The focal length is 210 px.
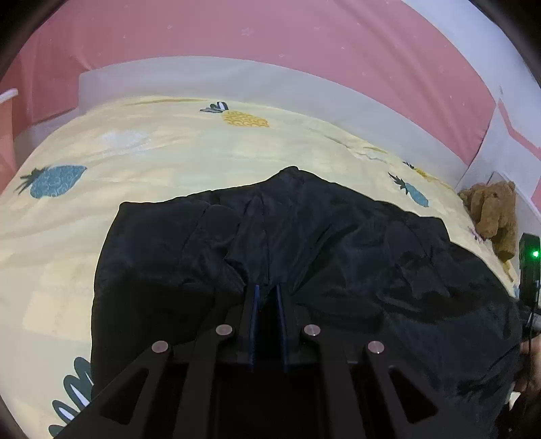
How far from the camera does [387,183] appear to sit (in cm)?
45.0

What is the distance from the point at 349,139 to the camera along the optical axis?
564mm

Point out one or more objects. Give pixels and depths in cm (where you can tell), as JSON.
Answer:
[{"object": "white headboard", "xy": [237, 80], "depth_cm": 45.2}, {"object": "pineapple-print bed cover", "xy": [169, 152], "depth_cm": 27.2}, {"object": "black garment", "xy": [338, 257]}, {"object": "brown plush toy", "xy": [494, 212]}]

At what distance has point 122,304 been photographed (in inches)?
3.75

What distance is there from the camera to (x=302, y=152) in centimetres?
39.2

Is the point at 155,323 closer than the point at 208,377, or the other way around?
the point at 208,377

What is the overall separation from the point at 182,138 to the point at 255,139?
0.140 meters

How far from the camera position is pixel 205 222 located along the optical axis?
0.143 m

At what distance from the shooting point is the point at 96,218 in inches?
6.14

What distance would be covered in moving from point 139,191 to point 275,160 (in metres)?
0.223

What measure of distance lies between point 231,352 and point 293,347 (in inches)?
0.89

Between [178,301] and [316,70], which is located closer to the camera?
[178,301]

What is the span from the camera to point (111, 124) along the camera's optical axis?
0.937 ft

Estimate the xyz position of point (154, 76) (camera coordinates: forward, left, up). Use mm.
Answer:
(393, 325, 455)

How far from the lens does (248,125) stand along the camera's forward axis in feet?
1.369

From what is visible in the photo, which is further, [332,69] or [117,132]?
[332,69]

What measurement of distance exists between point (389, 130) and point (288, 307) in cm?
75.4

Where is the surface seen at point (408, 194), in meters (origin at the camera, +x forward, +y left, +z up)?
(0.467, -0.384, 0.116)
